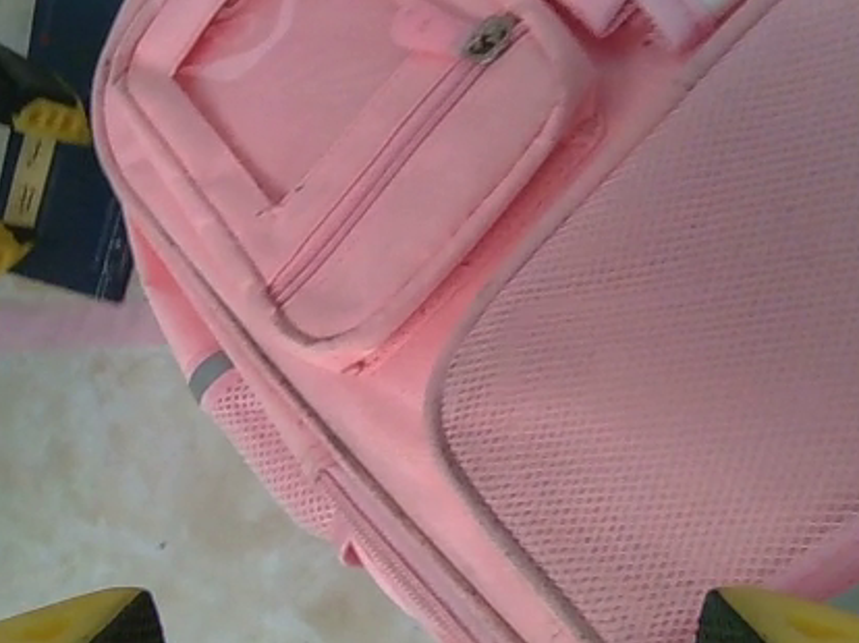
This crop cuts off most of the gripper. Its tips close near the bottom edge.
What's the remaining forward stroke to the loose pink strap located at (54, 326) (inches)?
14.1in
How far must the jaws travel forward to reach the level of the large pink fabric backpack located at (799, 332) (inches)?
3.1in
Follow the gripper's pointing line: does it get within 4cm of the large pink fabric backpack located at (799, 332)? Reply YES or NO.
NO
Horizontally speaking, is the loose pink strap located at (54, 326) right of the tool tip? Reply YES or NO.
NO
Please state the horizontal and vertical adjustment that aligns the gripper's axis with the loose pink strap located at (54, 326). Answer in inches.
8.5in to the left, 5.4in down
